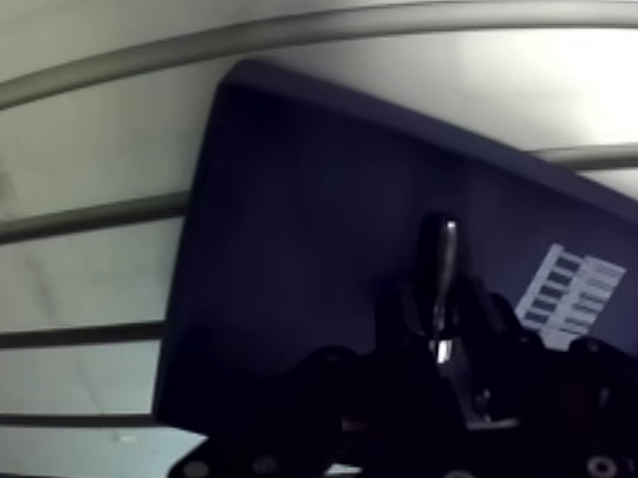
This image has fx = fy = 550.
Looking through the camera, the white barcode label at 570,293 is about 7 inches away.
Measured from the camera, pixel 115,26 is 6 inches away.
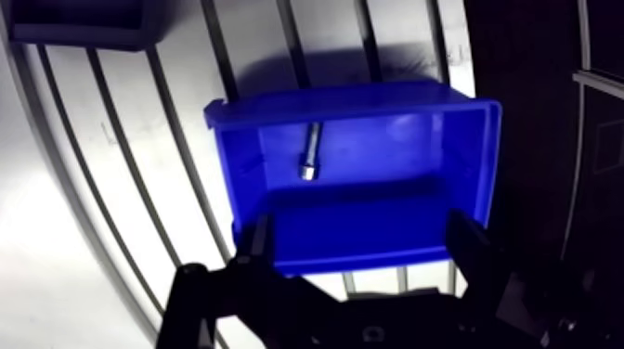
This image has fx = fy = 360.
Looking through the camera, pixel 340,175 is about 11 inches away.
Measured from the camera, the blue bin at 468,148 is 8 inches away.
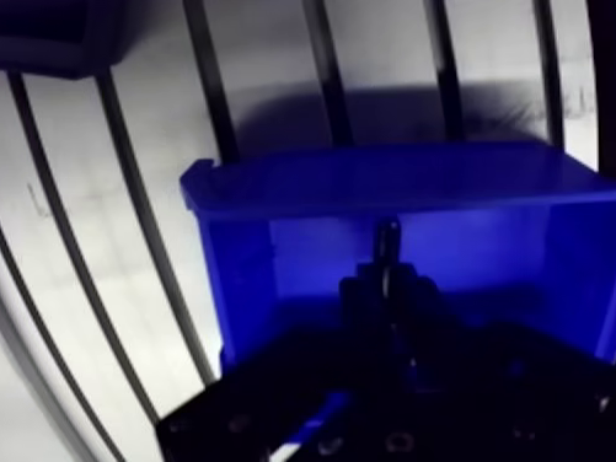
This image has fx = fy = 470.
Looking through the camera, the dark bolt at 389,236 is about 7 inches away.
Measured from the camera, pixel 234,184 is 6 inches away.
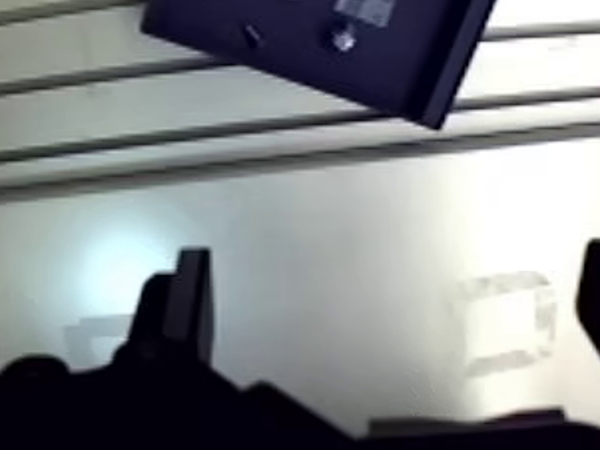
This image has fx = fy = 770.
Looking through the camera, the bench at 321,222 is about 22 inches away.
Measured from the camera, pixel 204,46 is 19 inches away.
